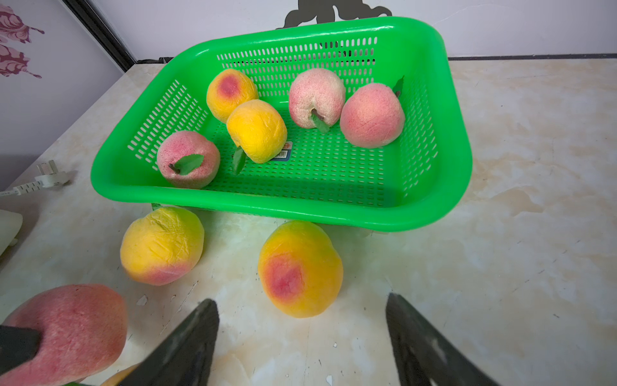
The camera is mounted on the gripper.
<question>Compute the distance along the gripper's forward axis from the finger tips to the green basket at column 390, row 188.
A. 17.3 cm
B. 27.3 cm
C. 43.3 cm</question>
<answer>A</answer>
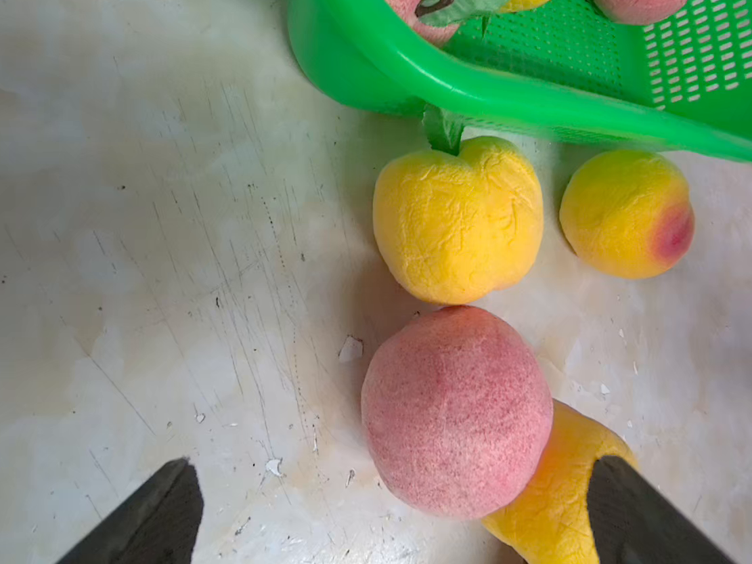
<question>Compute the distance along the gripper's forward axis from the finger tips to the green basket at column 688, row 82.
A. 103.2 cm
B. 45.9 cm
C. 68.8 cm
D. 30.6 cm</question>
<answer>D</answer>
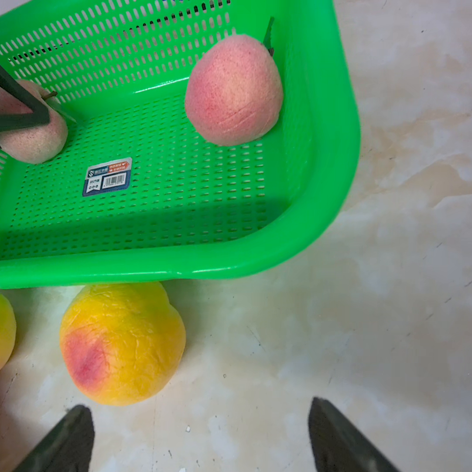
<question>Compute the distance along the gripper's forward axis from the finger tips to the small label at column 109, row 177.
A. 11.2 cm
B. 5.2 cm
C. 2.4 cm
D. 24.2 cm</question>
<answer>D</answer>
